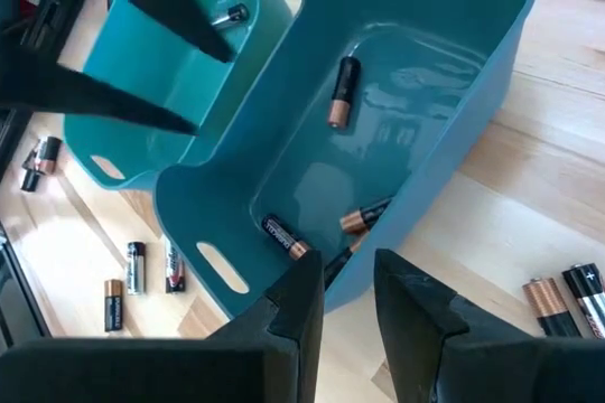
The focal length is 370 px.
Does nudging the dark duracell battery at column 555, row 318 on its right side, as the camera sees it, move it farther or closer, relative to the dark copper-capped battery at column 350, row 67? Answer: Closer.
If each object's y is its pixel distance from the top edge of the image, which is farther from zero, the dark duracell battery at column 555, row 318 or the silver-and-black battery at column 136, row 246? Answer: The dark duracell battery.
If the two vertical halves of the frame changed places, would the silver-and-black battery at column 136, row 246 be found to the left of the centre line? Answer: No.
If you number the objects in this photo along a horizontal line so that the silver-and-black battery at column 136, row 246 gets a smaller number than the dark duracell battery at column 555, row 318, do you start counting from the left or right? Answer: Left.
If two balls were rolled at equal speed straight from the camera, one to the silver-and-black battery at column 136, row 246 and one to the dark duracell battery at column 555, row 318, which object would be hit first, the silver-and-black battery at column 136, row 246 or the dark duracell battery at column 555, row 318? Answer: The dark duracell battery.
